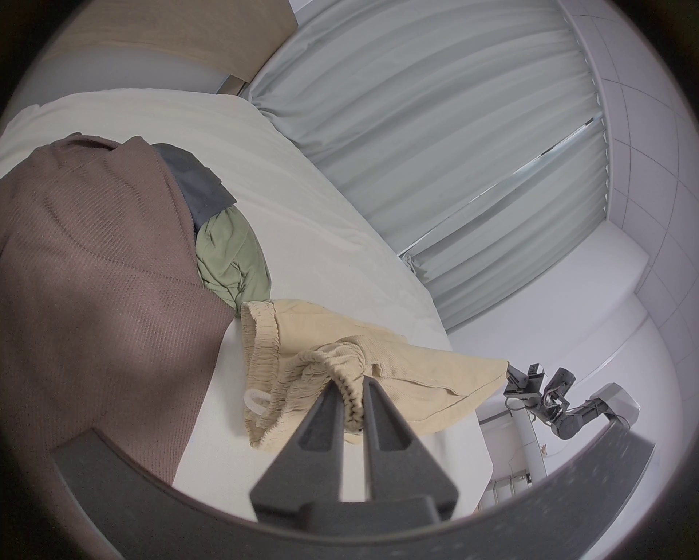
<question>please estimate depth for point x=209, y=308
Answer in mm. Tell me briefly.</question>
<answer>From where the picture was taken, point x=209, y=308 is about 153 mm away.</answer>
<question>Which one's further back, point x=253, y=137 or point x=373, y=236? Tell me briefly.</question>
<answer>In this photo, of point x=253, y=137 and point x=373, y=236, the more distant one is point x=373, y=236.</answer>
<question>Please tell me whether point x=390, y=173 or point x=450, y=242 is farther from the camera. Tell me briefly.</question>
<answer>Of point x=390, y=173 and point x=450, y=242, the camera is farther from point x=450, y=242.</answer>
<question>Point x=242, y=290 is how far from the camera? Answer in mm. Tell me briefly.</question>
<answer>Along the camera's viewing axis, point x=242, y=290 is 195 mm out.</answer>
<question>What's the camera depth reading for point x=460, y=258? Answer in mm. Tell me briefly.</question>
<answer>In this image, the depth of point x=460, y=258 is roughly 1416 mm.</answer>
<question>How long would a straight line from point x=209, y=308 to point x=253, y=137 be? Answer in mm. Tell me briefly.</question>
<answer>The real-world distance between point x=209, y=308 and point x=253, y=137 is approximately 622 mm.</answer>
<question>what is distance between point x=373, y=236 and point x=390, y=173
Answer in mm. Tell me briefly.</question>
<answer>The vector from point x=373, y=236 to point x=390, y=173 has a length of 394 mm.</answer>
<question>I need the actual distance from point x=242, y=290 to point x=450, y=242, not the on-screen one. Answer in mm. Tell me briefly.</question>
<answer>Measured point to point, point x=242, y=290 and point x=450, y=242 are 1469 mm apart.</answer>
